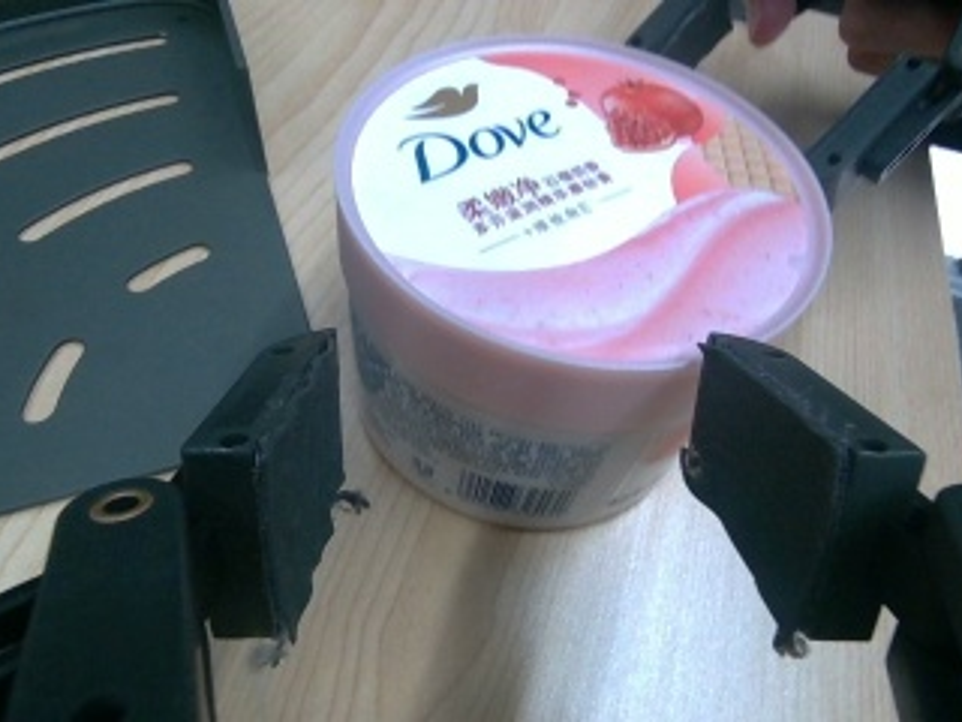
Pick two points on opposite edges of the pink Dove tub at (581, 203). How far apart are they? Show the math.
Physical span ≈ 11.0 cm
Edge pixels: (583, 43), (583, 521)
Apparent span = 521 - 43 = 478 px
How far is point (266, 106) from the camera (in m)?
0.24
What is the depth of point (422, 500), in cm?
15.9
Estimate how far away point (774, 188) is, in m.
0.13
